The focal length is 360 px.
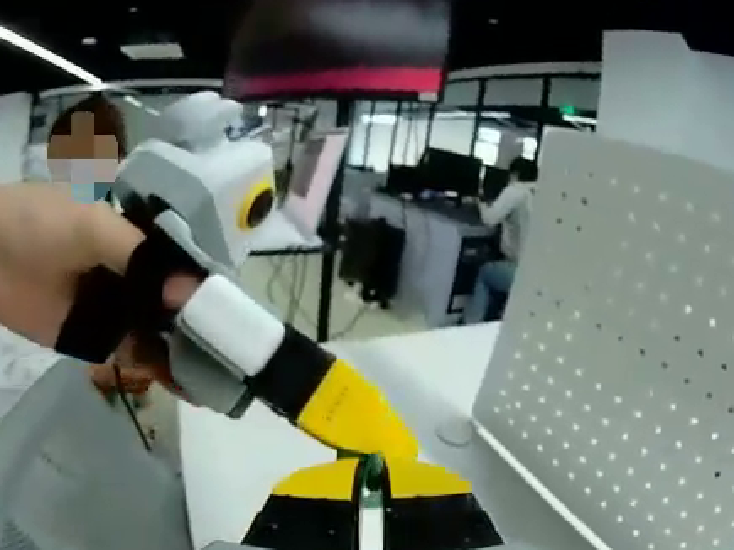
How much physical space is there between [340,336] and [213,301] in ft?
7.107

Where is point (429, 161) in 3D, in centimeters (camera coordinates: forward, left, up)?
(282.7, -51.2, 94.5)

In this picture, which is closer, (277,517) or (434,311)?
(277,517)

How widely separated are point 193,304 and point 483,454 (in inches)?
15.63

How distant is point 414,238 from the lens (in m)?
2.597

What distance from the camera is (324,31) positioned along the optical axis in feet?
1.998

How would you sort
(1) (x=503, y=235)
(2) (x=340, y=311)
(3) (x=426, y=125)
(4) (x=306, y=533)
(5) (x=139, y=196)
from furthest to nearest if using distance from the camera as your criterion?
(3) (x=426, y=125) → (2) (x=340, y=311) → (1) (x=503, y=235) → (5) (x=139, y=196) → (4) (x=306, y=533)

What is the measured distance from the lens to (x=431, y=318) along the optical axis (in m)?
2.562

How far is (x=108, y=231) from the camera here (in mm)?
115

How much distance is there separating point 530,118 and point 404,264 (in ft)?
8.249

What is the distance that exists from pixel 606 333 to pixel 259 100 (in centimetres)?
80.9

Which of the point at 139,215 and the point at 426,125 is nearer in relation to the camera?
the point at 139,215

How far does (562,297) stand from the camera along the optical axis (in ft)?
1.028

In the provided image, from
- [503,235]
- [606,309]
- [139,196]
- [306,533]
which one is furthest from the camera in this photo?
[503,235]

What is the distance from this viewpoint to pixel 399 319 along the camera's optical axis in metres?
2.597

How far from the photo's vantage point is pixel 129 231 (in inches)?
4.69

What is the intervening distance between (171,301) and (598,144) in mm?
345

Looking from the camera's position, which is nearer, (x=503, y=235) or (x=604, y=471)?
(x=604, y=471)

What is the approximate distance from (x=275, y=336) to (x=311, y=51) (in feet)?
2.363

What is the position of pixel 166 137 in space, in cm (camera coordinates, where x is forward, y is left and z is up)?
(14.2, 9.6, 6.7)

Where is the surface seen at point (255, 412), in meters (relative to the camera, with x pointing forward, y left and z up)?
(0.401, 0.137, -0.168)

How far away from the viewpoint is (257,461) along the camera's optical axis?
1.082 ft

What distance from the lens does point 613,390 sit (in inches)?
10.12
